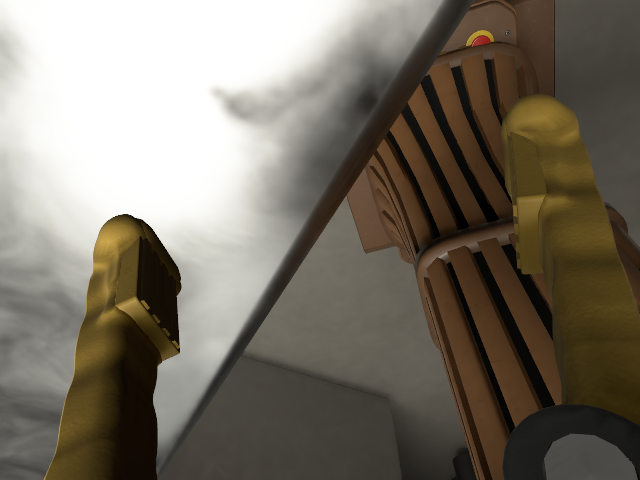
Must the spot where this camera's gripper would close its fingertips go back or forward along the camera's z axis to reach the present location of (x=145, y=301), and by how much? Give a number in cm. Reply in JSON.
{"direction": "back", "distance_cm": 2.7}

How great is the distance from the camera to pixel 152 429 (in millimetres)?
95

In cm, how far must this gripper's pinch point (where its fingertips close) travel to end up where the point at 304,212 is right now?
7.5

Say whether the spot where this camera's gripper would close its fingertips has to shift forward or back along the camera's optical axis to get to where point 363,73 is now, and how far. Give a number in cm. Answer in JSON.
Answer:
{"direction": "forward", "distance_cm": 3.7}

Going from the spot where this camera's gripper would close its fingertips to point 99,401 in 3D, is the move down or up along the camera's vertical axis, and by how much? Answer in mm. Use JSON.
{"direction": "down", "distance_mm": 42}

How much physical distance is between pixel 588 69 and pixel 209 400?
109.5 centimetres

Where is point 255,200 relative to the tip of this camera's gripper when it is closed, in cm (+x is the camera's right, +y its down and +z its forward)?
(-3.0, -0.6, 7.0)

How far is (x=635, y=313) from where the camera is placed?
0.066 meters

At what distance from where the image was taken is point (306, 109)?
0.180 meters

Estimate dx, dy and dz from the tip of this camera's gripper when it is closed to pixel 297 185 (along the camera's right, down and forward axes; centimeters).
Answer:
(-1.1, -1.2, 6.6)

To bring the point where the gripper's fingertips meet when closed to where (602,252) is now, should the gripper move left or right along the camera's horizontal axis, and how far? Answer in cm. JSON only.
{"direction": "right", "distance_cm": 4.7}

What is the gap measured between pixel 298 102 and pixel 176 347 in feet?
0.344

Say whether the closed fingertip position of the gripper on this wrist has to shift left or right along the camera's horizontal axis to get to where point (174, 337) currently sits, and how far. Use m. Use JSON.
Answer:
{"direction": "left", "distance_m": 0.038}

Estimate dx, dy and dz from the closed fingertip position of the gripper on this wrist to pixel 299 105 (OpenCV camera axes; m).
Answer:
(-0.009, -0.040, 0.044)

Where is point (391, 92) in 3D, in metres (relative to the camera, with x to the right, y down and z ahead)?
(0.028, -0.057, 0.177)

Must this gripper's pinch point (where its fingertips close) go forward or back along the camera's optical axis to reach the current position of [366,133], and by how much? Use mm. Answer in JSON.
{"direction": "forward", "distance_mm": 52}

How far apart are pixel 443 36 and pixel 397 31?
1.8 centimetres

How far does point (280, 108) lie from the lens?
179 mm

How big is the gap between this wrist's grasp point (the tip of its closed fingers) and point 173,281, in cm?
5.2

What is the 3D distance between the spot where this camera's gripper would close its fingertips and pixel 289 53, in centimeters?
6.5
